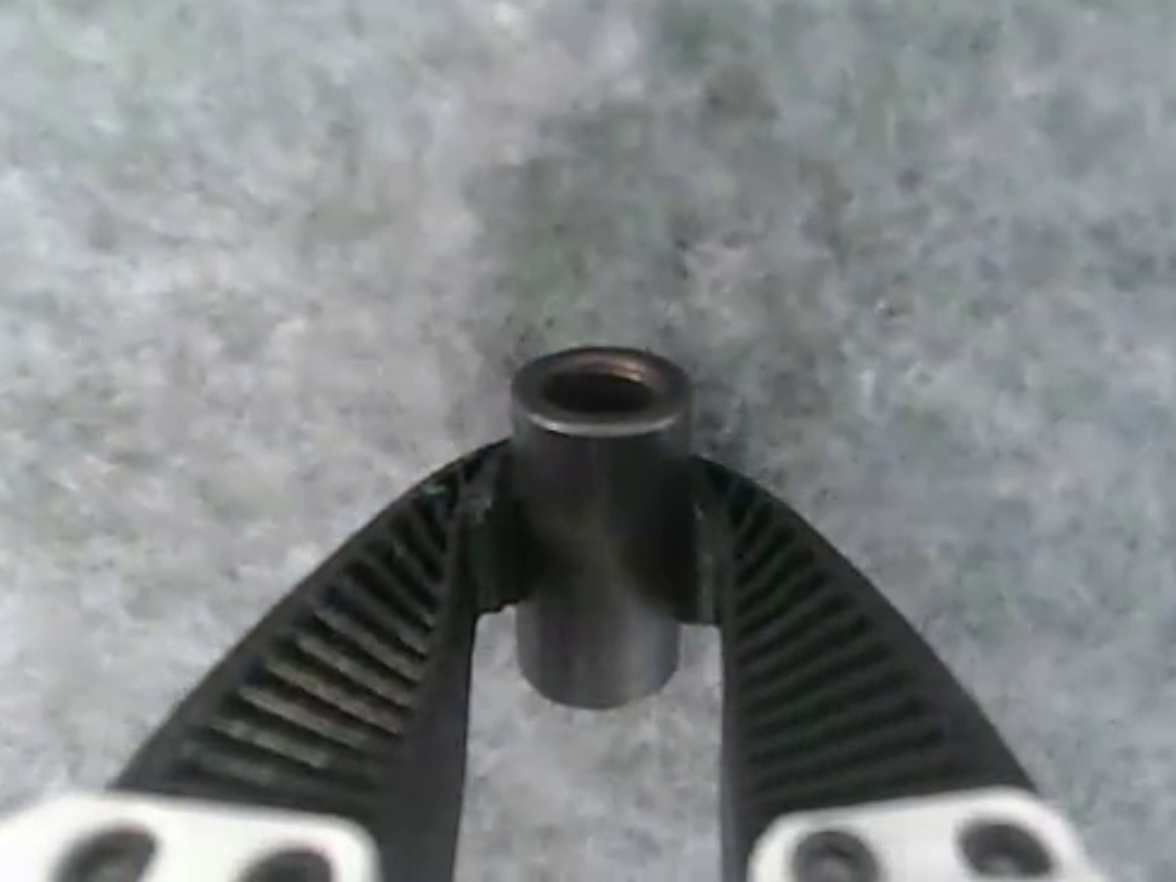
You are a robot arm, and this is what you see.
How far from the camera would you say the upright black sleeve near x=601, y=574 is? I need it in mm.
That's 109 mm.

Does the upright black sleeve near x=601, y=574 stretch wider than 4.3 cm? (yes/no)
No.

